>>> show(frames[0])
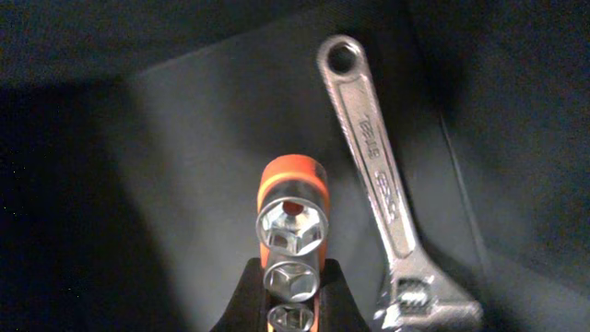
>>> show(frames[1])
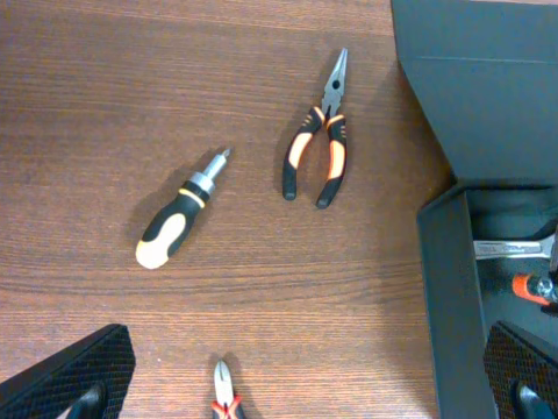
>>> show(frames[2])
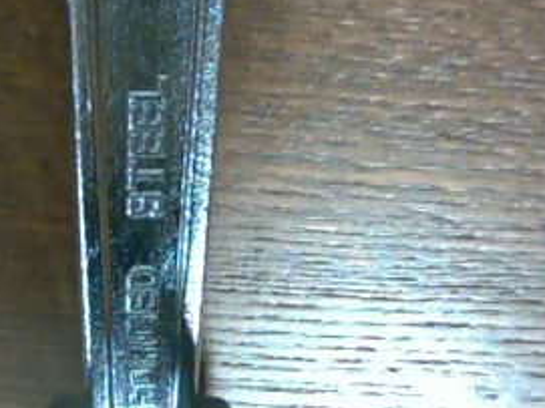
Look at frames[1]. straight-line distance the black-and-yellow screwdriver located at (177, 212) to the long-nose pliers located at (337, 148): 15 centimetres
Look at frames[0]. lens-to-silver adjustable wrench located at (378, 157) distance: 13 centimetres
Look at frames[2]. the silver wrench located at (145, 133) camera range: 8 centimetres
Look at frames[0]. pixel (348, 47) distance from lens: 12 centimetres
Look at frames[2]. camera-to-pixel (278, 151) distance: 9 centimetres
